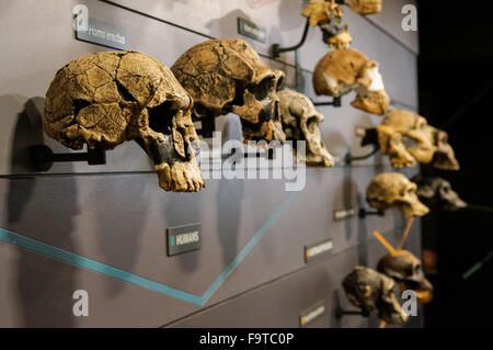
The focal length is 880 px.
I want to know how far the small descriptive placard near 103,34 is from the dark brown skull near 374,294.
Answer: about 3.1 feet
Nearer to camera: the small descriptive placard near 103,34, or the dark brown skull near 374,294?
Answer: the small descriptive placard
